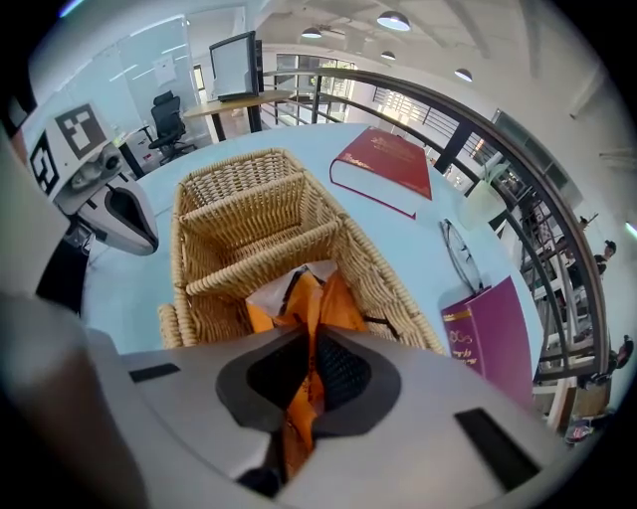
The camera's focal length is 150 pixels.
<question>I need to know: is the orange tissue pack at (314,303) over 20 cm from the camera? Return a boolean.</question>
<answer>false</answer>
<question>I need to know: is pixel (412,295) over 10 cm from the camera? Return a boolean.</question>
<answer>true</answer>
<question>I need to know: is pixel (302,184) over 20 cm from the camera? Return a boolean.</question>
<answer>false</answer>
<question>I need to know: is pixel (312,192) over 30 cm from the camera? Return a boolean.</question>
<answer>false</answer>
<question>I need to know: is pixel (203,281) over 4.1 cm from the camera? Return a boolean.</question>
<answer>true</answer>
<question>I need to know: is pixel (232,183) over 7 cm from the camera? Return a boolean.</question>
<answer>true</answer>
